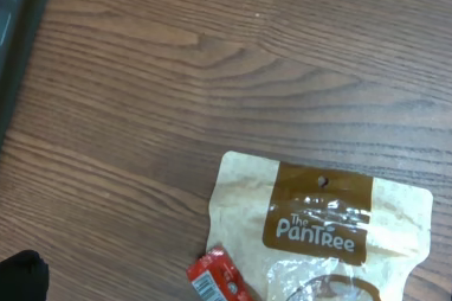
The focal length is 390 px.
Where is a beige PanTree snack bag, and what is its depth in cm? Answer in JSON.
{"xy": [320, 230], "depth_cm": 27.6}
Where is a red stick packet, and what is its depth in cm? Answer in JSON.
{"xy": [214, 276], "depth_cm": 27.8}
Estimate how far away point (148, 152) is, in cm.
31.1
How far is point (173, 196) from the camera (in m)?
0.305
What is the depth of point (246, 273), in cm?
28.0
